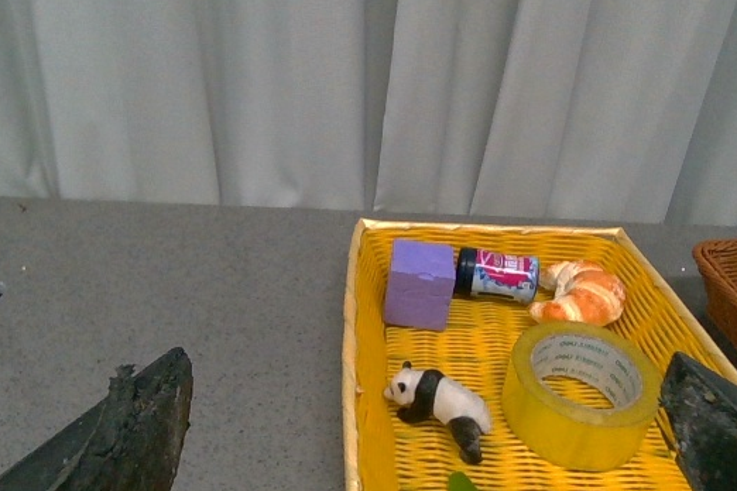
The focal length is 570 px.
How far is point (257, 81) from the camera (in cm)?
64.9
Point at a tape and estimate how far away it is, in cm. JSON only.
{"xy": [573, 435], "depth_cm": 39.3}
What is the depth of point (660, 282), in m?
0.518
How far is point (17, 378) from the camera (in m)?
0.467
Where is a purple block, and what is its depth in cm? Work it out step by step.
Location: (422, 271)
Edge pixels: (415, 326), (426, 243)
Span in the image = √((426 − 415)² + (326 − 243)²) = 84 px
Physical span ≈ 7.8 cm
Depth = focal length × physical span / span in the image = 570 × 7.8 / 84 = 52.9 cm
